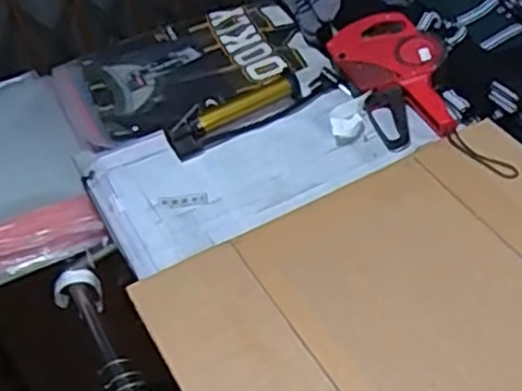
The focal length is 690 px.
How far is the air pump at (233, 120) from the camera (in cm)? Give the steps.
Edges: (169, 142), (299, 82)
Real span ≈ 19.3 cm
Span in pixels = √((299 - 169)² + (142 - 82)²) = 143 px
Distance = focal length × real span / span in pixels = 690 × 19.3 / 143 = 93.1 cm
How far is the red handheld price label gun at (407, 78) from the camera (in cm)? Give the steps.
Edges: (397, 11), (503, 178)
Real span ≈ 26.6 cm
Span in pixels = √((503 - 397)² + (178 - 11)²) = 198 px
Distance = focal length × real span / span in pixels = 690 × 26.6 / 198 = 92.7 cm
